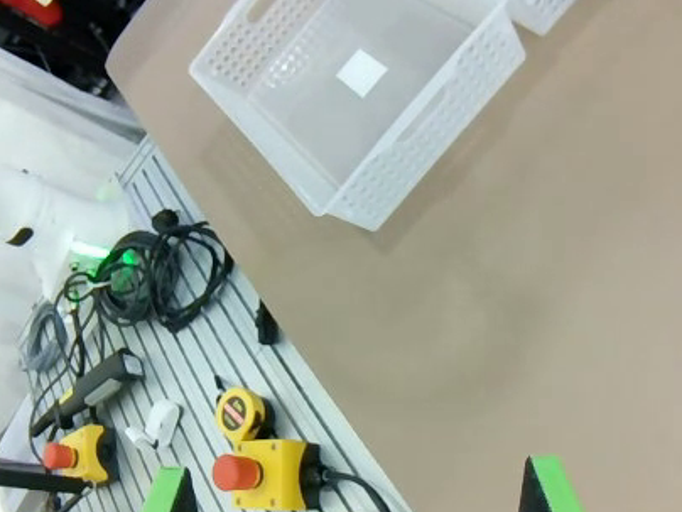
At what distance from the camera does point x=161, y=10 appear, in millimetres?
880
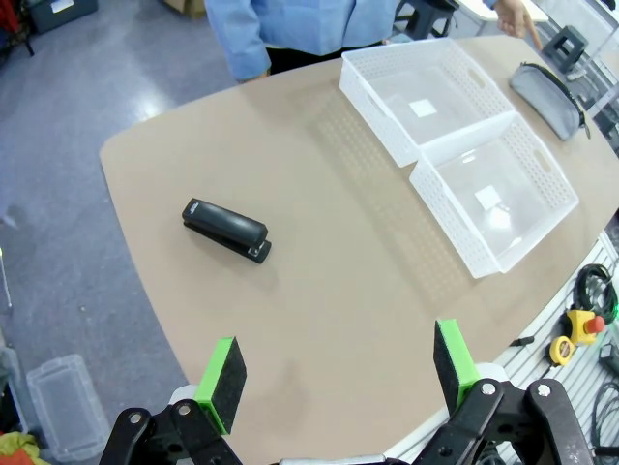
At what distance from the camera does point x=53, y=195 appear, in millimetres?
1358
